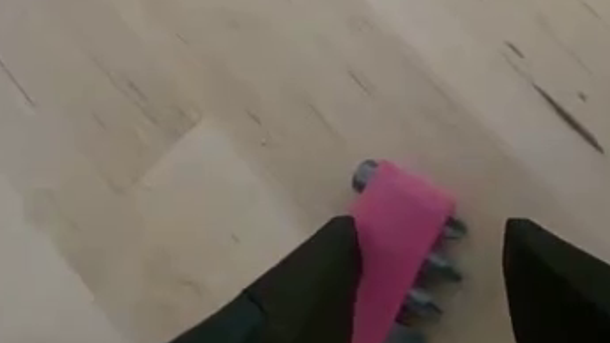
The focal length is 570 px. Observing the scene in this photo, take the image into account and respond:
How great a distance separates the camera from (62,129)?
0.14m

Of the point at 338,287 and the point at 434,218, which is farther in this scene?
the point at 434,218

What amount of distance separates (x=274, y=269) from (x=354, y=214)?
0.098 feet

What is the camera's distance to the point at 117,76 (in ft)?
0.44

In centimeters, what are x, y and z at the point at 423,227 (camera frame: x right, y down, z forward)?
(2.2, 1.0, 10.6)

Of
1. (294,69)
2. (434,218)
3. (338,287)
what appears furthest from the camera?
(294,69)

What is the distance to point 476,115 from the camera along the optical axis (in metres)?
0.12

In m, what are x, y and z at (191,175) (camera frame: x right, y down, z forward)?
(-0.024, 0.001, 0.128)

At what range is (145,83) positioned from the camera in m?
0.13

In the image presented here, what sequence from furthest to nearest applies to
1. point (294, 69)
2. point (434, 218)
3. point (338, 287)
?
point (294, 69) → point (434, 218) → point (338, 287)

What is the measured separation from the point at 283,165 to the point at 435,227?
0.119ft

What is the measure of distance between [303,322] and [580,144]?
0.246ft

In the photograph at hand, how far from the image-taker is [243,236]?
0.12 metres

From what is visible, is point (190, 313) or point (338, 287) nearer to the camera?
point (338, 287)

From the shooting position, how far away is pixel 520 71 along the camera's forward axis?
0.12 m

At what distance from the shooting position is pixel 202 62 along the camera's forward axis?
5.16 inches

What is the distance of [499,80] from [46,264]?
105 millimetres

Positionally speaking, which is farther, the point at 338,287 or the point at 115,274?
the point at 115,274

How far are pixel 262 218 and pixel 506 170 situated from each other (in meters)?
0.05

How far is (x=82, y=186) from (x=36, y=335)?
1.28 inches

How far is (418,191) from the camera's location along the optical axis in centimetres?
10.7

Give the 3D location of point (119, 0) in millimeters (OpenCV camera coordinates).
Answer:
(-42, -40, 137)

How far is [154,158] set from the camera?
0.13 meters
